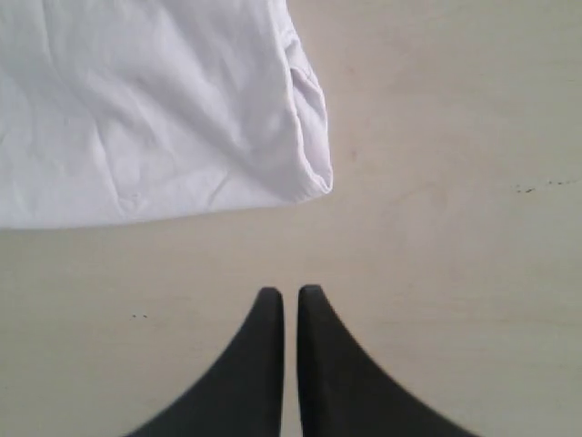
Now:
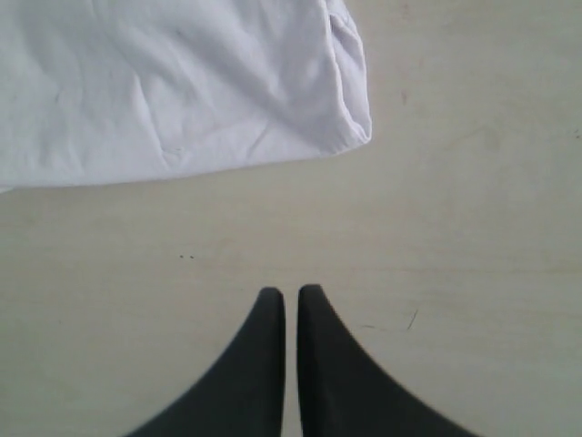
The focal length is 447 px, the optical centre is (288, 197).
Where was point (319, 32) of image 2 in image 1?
[281, 85]
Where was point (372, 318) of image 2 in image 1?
hidden
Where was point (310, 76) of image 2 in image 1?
[272, 126]
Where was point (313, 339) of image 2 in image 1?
on the gripper
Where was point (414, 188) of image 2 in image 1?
[373, 237]
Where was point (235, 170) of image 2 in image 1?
[195, 217]
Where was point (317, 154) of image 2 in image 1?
[278, 202]
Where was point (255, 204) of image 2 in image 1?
[215, 252]
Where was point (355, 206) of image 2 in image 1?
[315, 254]
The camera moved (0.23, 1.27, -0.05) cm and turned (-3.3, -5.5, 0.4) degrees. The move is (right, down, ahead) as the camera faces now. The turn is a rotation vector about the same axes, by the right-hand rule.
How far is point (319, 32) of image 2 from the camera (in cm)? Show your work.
Match in image 1: (281, 85)
Lens distortion: small
Without the rotation = (281, 85) rotated by (3.3, 5.5, -0.4) degrees = (323, 57)
Shift in y = 57 - 32 = 25 px
Pixels from centre = 57 - 197 = -140 px
Depth = (focal length * move down - pixels from centre * move ahead) / shift = (447 * 1.27 - (-140) * (-0.05)) / 25 = (567.69 - 7) / 25 = 560.69 / 25 = 22.4 cm
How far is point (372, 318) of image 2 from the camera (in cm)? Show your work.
Match in image 1: hidden, so can't triangulate
Depth: about 25.9 cm
